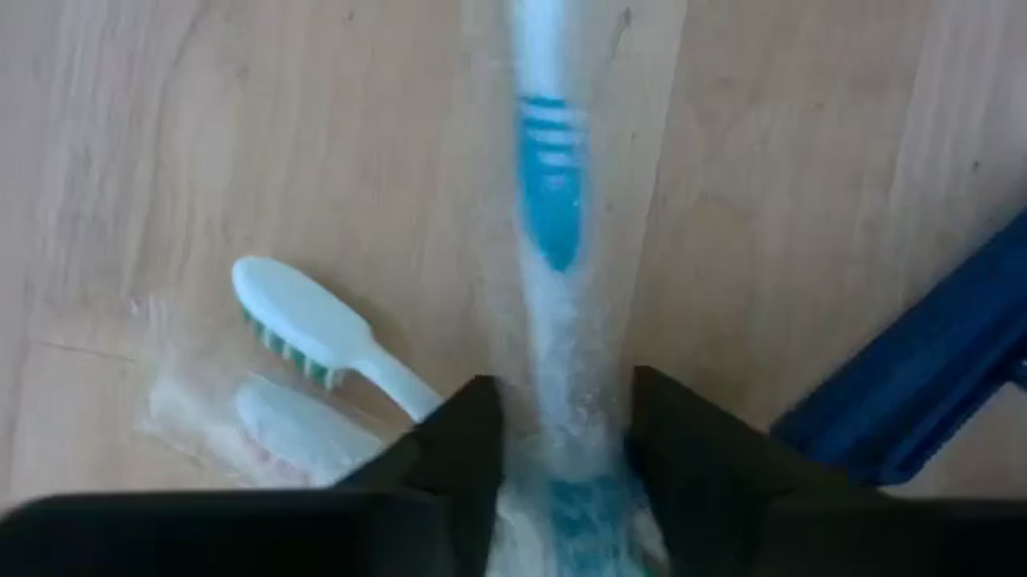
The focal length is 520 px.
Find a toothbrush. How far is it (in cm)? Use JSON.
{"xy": [305, 322], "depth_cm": 10.3}
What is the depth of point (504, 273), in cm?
10.9
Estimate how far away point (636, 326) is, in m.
0.11
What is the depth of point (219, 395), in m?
0.12
